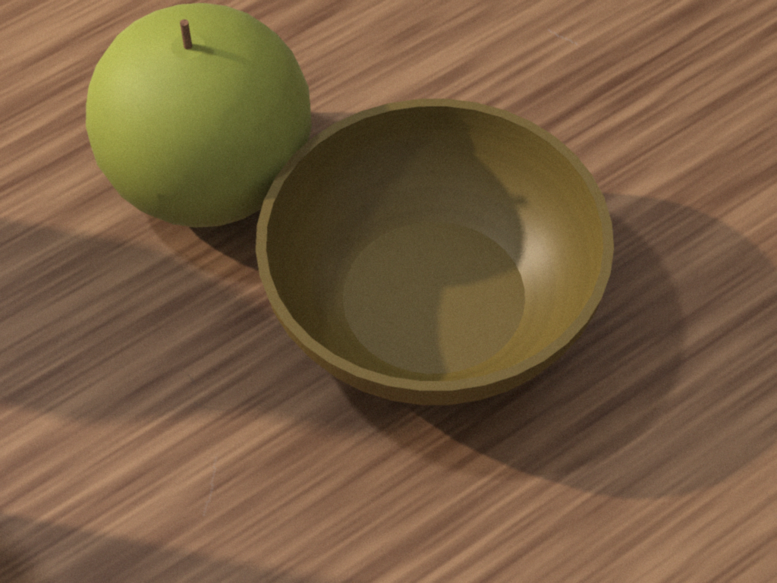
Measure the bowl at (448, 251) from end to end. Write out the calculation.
Physical size ≈ 10.2 cm
Opposite edges: (256, 251), (613, 251)
Size in pixels = 613 − 256 = 357 px
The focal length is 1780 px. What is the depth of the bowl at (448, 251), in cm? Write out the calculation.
Distance from the camera = focal length × physical size ÷ size in pixels = 1780 × 10.2 ÷ 357 = 50.9 cm
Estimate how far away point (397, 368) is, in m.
0.52
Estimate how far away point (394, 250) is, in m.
0.55
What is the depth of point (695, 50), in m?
0.59
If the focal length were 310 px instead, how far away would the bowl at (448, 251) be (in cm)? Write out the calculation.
Distance from the camera = focal length × physical size ÷ size in pixels = 310 × 10.2 ÷ 357 = 8.9 cm
